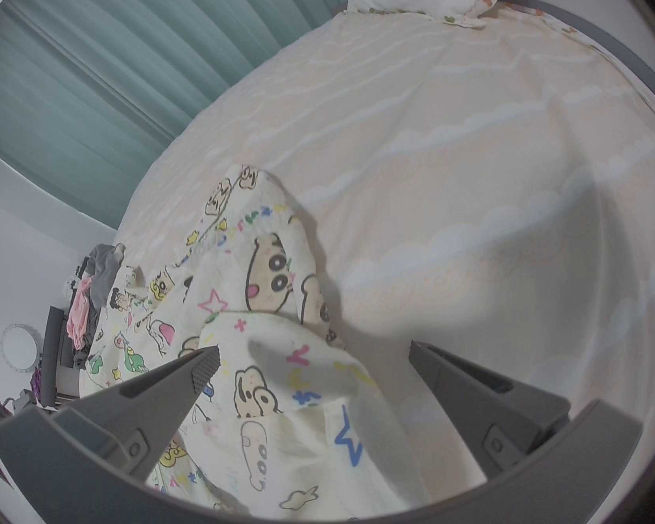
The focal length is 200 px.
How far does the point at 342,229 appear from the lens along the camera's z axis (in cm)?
13.0

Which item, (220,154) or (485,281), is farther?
(220,154)

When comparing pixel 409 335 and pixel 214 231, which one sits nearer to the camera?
pixel 409 335

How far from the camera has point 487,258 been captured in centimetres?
8.7

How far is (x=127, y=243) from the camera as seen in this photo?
1.625 ft

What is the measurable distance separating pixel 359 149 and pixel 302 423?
18.6 cm

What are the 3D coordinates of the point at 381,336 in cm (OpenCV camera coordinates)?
(2.8, 3.7, 10.0)

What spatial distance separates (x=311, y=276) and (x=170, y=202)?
0.416 meters

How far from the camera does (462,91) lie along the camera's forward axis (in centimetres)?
12.0

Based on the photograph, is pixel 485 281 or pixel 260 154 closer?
pixel 485 281

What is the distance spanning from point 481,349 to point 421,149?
0.404 ft

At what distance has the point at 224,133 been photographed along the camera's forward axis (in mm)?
348

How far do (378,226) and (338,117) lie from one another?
140 millimetres

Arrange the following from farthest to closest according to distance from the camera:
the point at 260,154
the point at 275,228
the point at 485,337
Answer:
the point at 260,154, the point at 275,228, the point at 485,337

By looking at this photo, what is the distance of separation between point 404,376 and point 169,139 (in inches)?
70.52

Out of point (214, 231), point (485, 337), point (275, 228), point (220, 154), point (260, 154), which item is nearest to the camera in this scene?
point (485, 337)

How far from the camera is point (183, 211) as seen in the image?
0.278m

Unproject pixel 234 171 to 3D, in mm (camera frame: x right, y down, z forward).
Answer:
(-119, -116, 231)

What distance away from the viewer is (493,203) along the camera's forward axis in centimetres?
9.2

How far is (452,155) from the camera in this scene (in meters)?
0.110

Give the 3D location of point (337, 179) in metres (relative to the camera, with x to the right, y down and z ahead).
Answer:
(0.008, -0.063, 0.149)

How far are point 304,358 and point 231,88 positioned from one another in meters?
1.112

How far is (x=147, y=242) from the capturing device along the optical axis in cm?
33.6
